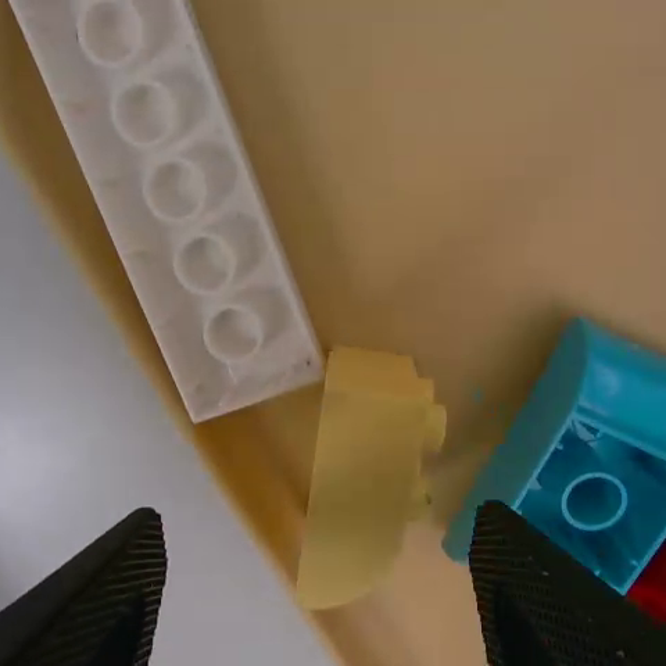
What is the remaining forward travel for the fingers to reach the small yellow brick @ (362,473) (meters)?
About 0.014 m.
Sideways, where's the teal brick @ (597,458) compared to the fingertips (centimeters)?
Right: 5.8 cm.
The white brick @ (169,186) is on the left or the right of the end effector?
Left.
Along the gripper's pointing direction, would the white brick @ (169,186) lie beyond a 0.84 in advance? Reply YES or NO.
YES.
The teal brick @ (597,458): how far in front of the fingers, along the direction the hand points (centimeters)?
About 1.9 cm.
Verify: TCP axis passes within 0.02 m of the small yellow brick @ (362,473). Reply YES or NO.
YES.
